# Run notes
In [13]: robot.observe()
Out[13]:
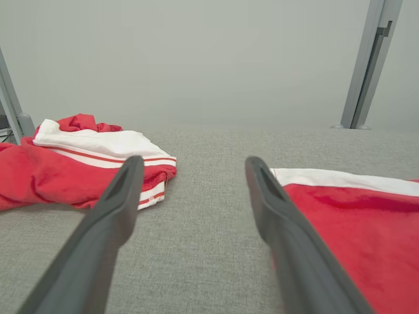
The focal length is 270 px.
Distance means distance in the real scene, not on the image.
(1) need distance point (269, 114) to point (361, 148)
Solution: 374 mm
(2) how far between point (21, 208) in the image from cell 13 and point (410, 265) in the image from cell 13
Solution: 358 mm
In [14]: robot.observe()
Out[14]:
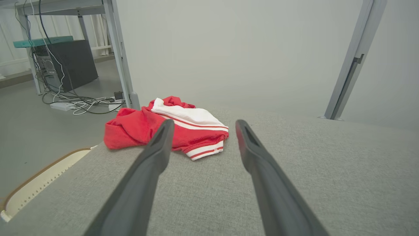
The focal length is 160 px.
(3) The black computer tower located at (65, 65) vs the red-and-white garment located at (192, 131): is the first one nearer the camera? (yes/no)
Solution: no
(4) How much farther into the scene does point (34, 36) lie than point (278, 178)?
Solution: 1969 mm
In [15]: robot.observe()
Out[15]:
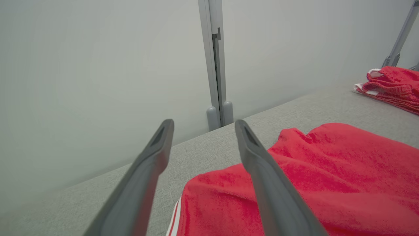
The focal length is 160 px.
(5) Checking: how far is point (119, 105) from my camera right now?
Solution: 461 mm
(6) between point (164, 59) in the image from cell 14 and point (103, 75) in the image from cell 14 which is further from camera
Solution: point (103, 75) in the image from cell 14
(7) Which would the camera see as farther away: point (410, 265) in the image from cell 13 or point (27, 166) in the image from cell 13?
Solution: point (27, 166) in the image from cell 13
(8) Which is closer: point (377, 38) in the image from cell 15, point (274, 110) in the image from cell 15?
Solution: point (274, 110) in the image from cell 15
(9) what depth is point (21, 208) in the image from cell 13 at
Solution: 277 mm
